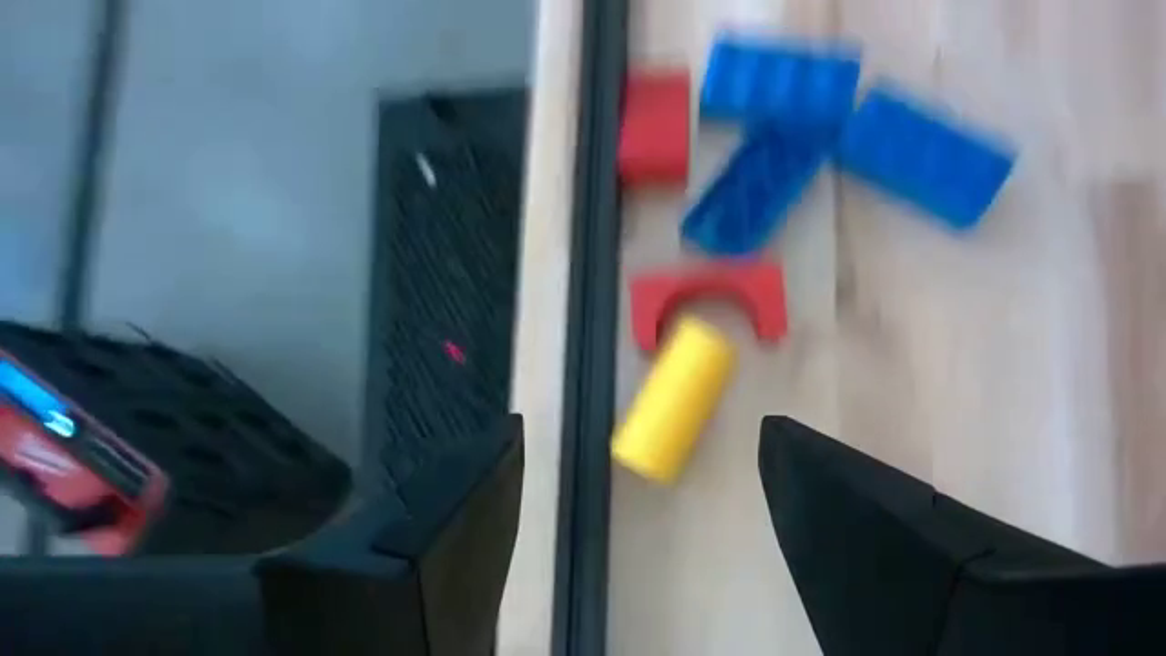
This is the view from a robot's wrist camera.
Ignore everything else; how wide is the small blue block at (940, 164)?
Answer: 3.5 cm.
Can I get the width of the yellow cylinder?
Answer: 2.9 cm.
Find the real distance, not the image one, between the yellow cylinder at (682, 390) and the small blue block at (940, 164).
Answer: 13.9 cm.
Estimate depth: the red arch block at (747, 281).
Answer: 23.2 cm.
